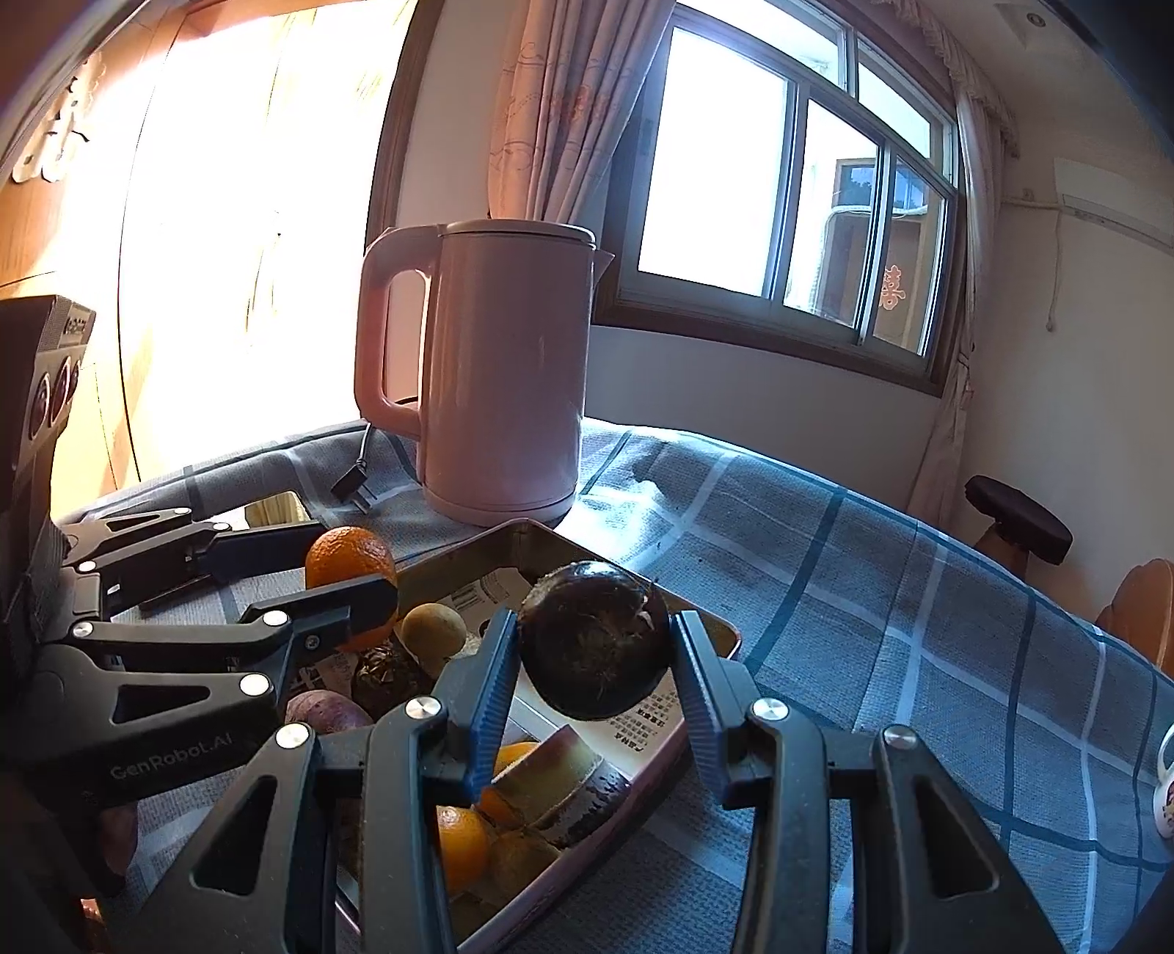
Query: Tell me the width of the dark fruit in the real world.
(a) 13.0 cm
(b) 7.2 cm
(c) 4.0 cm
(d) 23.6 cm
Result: c
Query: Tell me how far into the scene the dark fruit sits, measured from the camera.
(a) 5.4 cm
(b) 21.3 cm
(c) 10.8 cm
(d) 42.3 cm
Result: c
